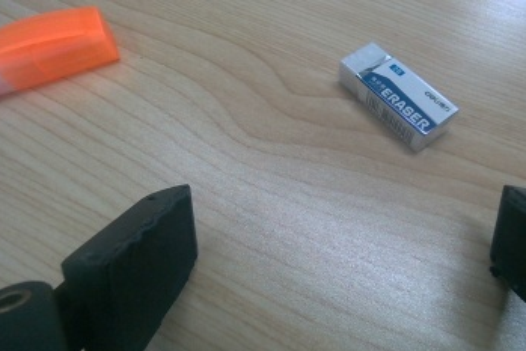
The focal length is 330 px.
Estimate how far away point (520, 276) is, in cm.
7.6
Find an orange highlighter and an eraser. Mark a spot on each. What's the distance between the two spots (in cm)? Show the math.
Orange highlighter: pixel (53, 47), depth: about 12.3 cm
Eraser: pixel (400, 95), depth: about 11.3 cm
Difference across the image: about 13.0 cm
Depth difference = 12.3 - 11.3 = 1.0 cm
Straight-line distance = sqrt(difference across the image^2 + depth difference^2) = sqrt(13.0^2 + 1.0^2) = 13.0 cm
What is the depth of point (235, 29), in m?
0.146
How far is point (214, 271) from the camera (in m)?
0.097
